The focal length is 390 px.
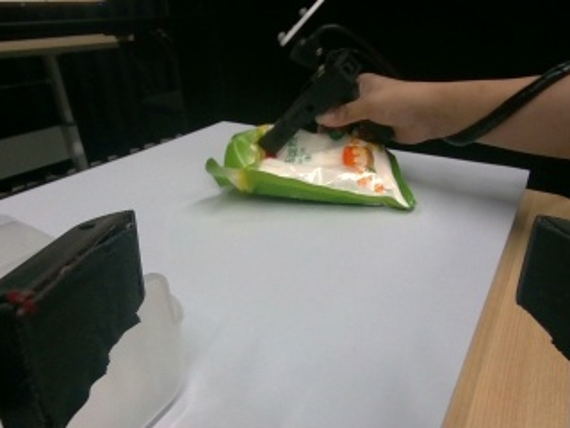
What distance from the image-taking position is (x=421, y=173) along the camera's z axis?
48.1 centimetres

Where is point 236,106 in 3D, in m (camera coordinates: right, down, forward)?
(-0.169, -0.373, 1.343)

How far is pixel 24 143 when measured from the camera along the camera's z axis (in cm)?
159.4

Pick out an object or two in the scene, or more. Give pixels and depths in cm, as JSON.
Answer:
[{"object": "bag", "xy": [317, 168], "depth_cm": 41.8}]

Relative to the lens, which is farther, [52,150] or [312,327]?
[52,150]

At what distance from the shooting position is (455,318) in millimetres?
259

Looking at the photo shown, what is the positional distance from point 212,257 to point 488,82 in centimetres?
30.5

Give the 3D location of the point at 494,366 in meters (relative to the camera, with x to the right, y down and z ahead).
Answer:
(0.136, 0.099, 0.246)

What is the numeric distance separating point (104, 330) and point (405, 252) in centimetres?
29.2

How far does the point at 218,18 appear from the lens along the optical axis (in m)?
1.272

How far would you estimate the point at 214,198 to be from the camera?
0.440m

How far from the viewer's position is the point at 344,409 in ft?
0.667

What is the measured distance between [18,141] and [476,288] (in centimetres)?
180.7

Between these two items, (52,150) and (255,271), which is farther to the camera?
(52,150)

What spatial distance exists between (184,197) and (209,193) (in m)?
0.028

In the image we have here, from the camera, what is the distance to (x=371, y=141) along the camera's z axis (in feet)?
1.458

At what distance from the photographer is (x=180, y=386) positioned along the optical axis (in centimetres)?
21.1

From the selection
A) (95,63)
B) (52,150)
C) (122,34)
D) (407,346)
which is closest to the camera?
(407,346)
